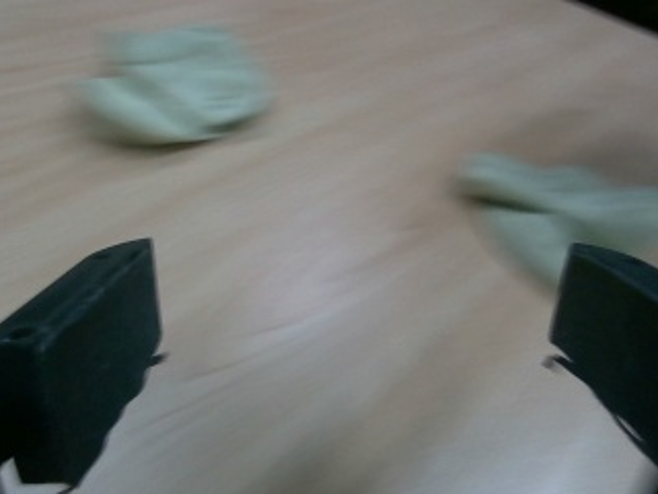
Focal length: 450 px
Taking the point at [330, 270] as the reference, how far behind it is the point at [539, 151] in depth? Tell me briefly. 8.8 cm, approximately.
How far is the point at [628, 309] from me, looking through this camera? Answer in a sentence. It's roughly 7.6 cm from the lens.
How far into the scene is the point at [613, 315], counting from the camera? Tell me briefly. 7.9 cm, roughly.
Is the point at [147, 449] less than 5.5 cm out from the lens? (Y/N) N
